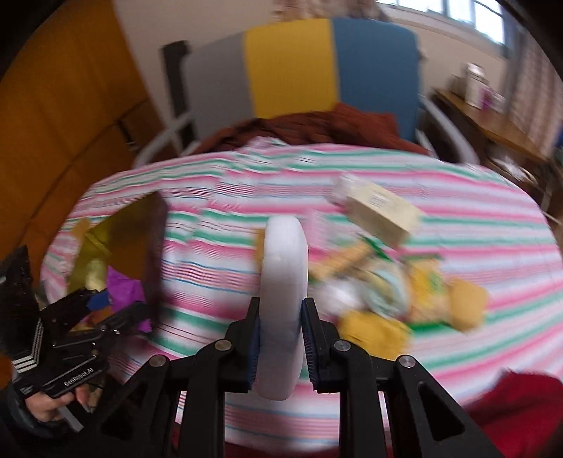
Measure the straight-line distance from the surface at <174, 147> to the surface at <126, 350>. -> 158.9 cm
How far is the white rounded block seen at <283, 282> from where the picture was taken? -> 10.3 cm
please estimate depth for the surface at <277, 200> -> 37.1 cm
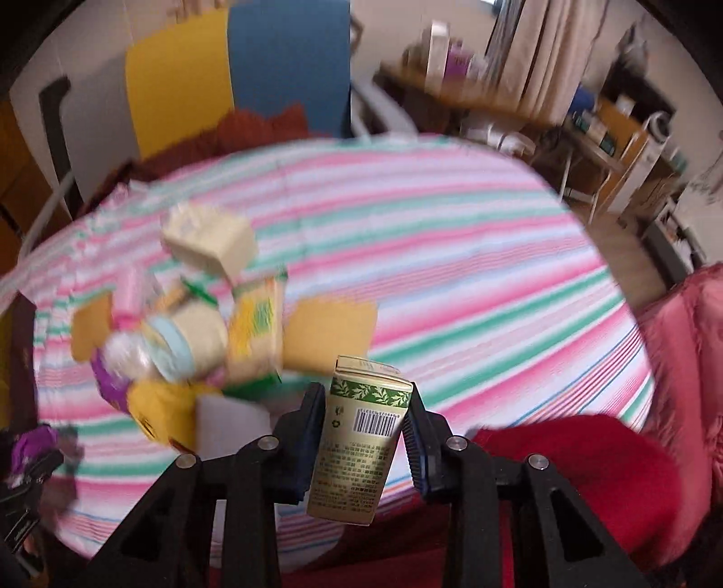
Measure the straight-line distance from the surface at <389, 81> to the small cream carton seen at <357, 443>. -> 126.9 cm
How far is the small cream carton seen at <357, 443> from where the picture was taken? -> 9.6 cm
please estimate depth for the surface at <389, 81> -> 84.1 cm
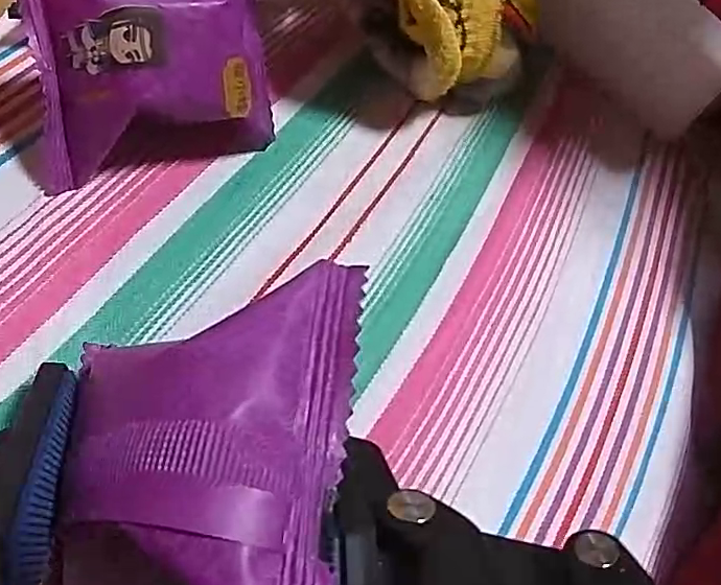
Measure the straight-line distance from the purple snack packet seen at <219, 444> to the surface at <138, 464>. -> 1.1 cm
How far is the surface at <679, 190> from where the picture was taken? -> 21.7 cm
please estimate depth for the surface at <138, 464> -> 8.0 cm
